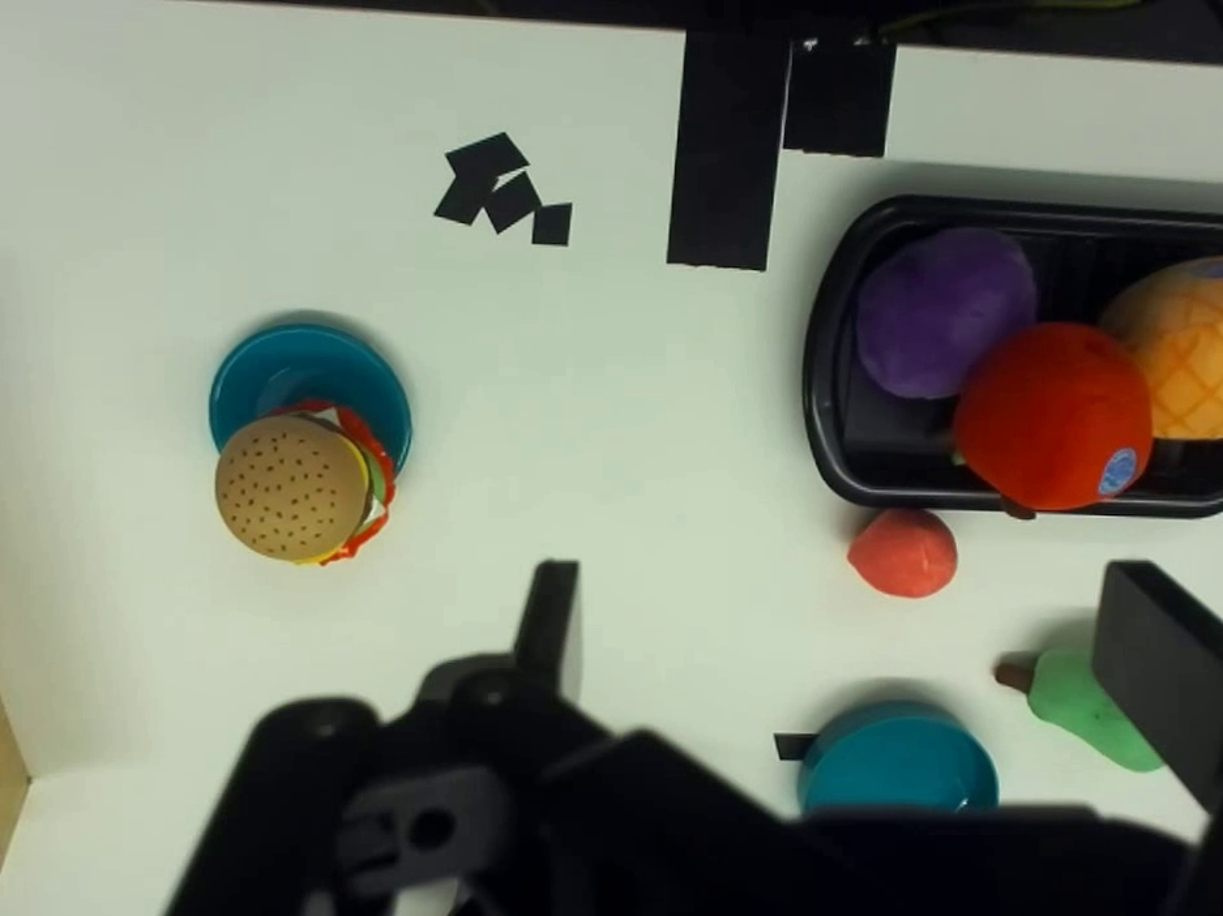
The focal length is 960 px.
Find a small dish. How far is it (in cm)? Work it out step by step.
Pixel: (312, 363)
Opposite edges: (212, 381), (407, 400)
Size in the image = √((407 − 212)² + (400 − 381)²) = 196 px
Actual size ≈ 9.8 cm
Distance = focal length × actual size / size in the image = 960 × 9.8 / 196 = 48.0 cm
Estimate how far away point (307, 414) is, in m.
0.471
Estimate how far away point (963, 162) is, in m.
0.472
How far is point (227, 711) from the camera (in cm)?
53.5
